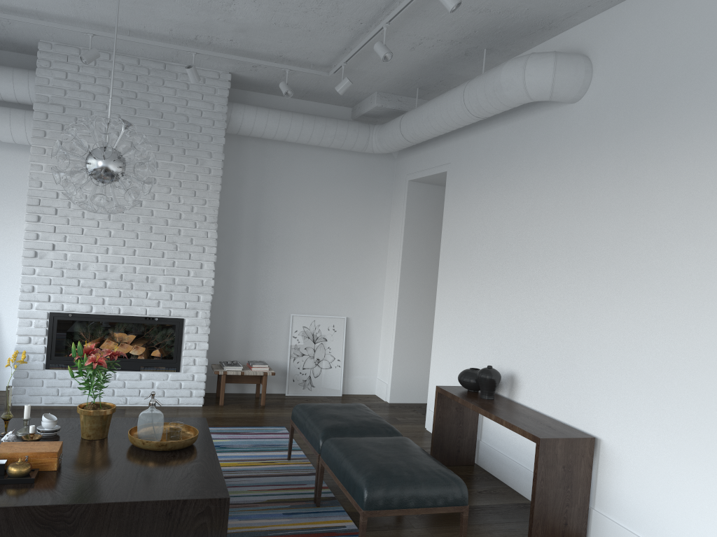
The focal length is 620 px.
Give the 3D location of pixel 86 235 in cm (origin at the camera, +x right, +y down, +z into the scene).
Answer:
(-245, -30, 559)

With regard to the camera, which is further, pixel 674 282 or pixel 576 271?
pixel 576 271

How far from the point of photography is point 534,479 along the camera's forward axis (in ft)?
11.6

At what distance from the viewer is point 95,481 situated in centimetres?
290

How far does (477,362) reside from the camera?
5.06m

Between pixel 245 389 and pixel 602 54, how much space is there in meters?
4.72

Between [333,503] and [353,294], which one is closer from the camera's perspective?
[333,503]

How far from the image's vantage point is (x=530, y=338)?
4.39 m

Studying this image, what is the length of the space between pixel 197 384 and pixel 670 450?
13.8 ft

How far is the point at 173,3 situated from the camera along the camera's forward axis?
4351mm

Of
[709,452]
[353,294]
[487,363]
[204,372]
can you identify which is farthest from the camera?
[353,294]

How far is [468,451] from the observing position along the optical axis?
4.86m

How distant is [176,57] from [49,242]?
2.01 m

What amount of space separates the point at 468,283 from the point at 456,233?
1.71 ft

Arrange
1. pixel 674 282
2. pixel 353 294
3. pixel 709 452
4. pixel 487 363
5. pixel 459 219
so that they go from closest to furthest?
pixel 709 452, pixel 674 282, pixel 487 363, pixel 459 219, pixel 353 294

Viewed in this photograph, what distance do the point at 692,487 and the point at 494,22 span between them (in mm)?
3071

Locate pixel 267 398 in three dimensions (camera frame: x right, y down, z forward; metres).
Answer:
(-0.96, 1.37, 6.52)

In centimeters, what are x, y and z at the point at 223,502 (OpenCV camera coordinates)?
(-62, 107, 284)

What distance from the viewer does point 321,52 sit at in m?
5.15

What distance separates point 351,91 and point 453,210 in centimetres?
168

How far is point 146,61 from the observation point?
5.69 metres

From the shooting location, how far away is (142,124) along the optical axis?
5701 millimetres

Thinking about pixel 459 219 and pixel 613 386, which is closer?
pixel 613 386
